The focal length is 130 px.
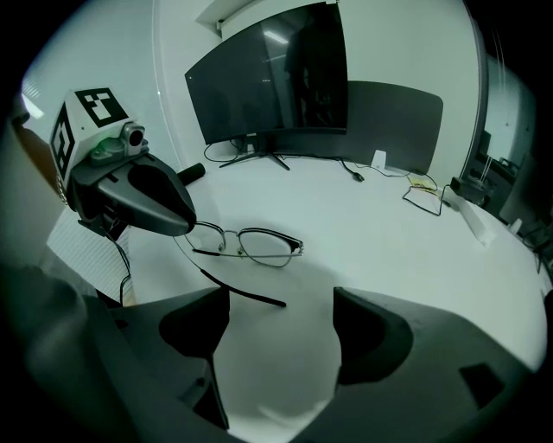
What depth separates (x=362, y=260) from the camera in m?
0.138

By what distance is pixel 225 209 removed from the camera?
262 mm

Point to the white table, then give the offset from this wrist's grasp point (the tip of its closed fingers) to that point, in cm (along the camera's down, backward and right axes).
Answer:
(371, 233), offset (-4.0, -6.0, 14.0)

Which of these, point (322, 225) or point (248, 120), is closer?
point (322, 225)

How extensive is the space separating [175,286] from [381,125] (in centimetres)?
57.8

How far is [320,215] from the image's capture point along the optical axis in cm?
21.1

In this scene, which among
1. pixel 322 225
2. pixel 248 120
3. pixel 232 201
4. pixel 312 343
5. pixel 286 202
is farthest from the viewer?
pixel 248 120

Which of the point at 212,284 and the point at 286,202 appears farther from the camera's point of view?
the point at 286,202

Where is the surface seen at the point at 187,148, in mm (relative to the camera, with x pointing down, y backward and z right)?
(-458, -640, -555)

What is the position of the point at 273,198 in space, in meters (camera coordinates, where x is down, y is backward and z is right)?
(-0.052, -0.268, -0.010)

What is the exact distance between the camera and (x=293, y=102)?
28.5 centimetres

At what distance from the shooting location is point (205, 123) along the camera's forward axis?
46.8 cm

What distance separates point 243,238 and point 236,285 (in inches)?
2.88

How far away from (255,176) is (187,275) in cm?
31.2

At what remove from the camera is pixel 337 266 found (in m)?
0.138

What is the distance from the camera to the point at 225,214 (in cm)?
24.8

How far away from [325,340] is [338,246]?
0.108 metres

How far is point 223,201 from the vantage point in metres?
0.290
